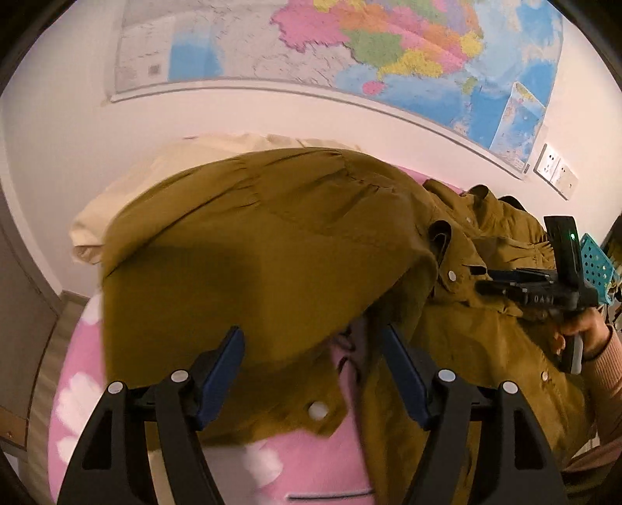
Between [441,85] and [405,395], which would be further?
[441,85]

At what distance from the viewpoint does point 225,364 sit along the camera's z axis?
0.275ft

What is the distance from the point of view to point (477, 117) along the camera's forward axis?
0.300 metres

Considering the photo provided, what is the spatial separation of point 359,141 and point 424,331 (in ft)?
1.081

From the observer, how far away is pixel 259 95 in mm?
311

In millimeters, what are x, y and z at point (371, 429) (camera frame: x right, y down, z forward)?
(39, 104, 125)

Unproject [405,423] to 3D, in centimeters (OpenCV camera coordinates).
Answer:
(6.2, 10.1, 12.4)

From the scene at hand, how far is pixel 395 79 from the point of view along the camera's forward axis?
11.06 inches

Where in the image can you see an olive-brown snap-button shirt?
[271, 248]

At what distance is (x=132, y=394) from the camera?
0.060m

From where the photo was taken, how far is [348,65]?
271 millimetres

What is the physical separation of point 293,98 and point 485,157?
388 mm

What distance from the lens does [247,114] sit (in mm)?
333

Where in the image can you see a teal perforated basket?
[597, 264]

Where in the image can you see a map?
(388, 51)

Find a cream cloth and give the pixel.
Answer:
(155, 182)

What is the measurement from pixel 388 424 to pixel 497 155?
1.726 feet

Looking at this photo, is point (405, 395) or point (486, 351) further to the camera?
point (486, 351)

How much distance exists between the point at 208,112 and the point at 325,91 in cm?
20.1

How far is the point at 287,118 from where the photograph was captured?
1.118 feet

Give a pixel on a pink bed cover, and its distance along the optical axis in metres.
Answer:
[311,466], 0.107 metres

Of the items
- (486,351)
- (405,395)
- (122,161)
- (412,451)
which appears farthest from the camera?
(122,161)
